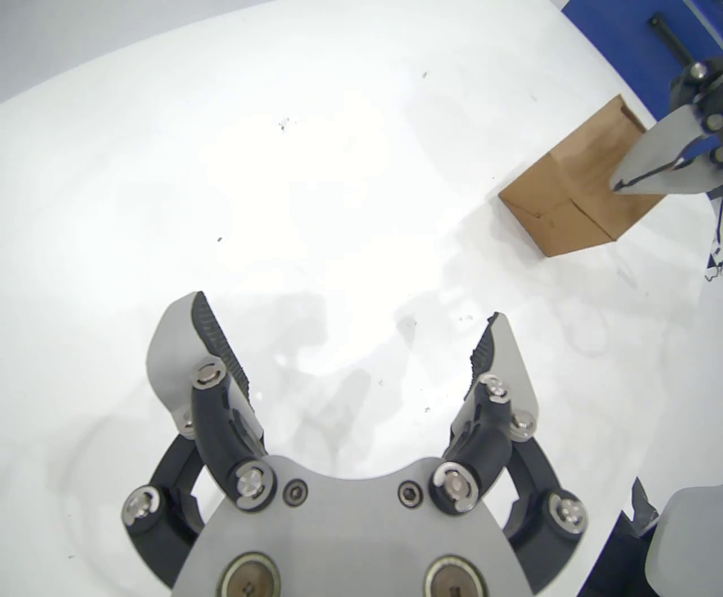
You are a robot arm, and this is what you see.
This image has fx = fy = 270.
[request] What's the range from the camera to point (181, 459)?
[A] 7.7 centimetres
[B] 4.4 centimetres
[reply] A
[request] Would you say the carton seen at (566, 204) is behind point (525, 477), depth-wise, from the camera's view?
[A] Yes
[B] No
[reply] A
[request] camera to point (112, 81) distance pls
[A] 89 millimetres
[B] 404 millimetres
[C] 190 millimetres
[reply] C
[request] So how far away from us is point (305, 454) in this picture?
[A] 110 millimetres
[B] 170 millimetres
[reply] B
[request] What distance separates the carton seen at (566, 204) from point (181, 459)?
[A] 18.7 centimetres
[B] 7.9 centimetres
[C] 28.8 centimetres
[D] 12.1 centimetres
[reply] C
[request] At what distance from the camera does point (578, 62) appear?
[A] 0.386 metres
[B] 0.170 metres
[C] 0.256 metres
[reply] A
